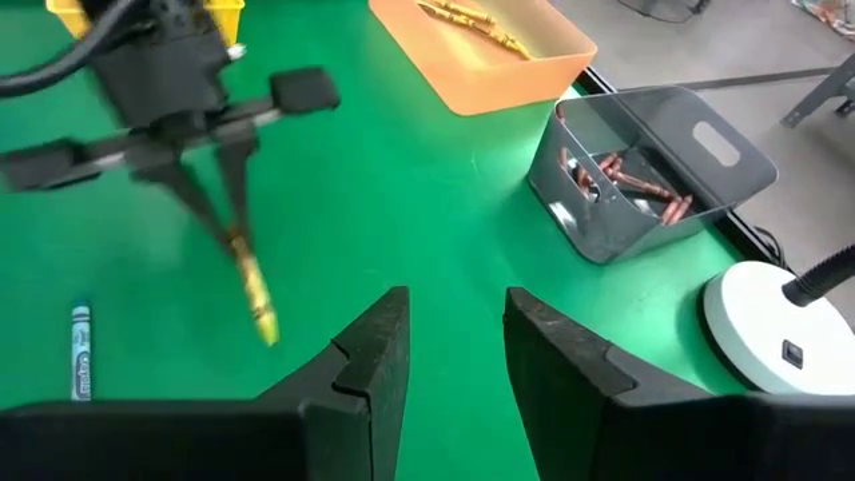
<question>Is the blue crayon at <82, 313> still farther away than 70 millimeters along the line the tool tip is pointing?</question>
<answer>Yes.</answer>
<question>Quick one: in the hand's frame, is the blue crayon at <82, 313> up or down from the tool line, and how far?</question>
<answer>Down: 84 millimeters.</answer>
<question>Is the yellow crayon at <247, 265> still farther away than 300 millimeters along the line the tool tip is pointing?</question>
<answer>No.</answer>
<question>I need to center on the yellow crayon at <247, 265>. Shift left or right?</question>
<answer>Left.</answer>
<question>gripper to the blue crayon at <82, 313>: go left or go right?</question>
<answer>Left.</answer>
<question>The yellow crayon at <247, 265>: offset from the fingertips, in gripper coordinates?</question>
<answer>Left: 124 millimeters, down: 59 millimeters and forward: 159 millimeters.</answer>
